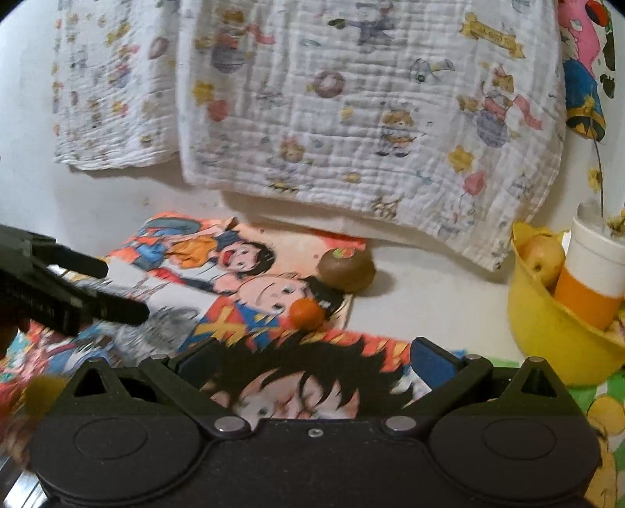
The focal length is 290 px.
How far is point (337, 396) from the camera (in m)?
0.22
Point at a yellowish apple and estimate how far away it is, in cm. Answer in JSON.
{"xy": [545, 256], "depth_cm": 23.1}
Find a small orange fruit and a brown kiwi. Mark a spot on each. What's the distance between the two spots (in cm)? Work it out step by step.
Small orange fruit: pixel (308, 313), depth ≈ 27.1 cm
Brown kiwi: pixel (346, 270), depth ≈ 31.0 cm
Offset in the image plane ≈ 5.7 cm
Depth offset = 31.0 - 27.1 = 3.9 cm
Distance = √(offset in the image plane² + depth offset²) = √(5.7² + 3.9²) = 6.9 cm
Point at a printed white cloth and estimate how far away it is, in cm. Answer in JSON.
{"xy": [332, 117], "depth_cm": 29.3}
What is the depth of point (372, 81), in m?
0.26
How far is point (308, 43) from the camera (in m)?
0.25
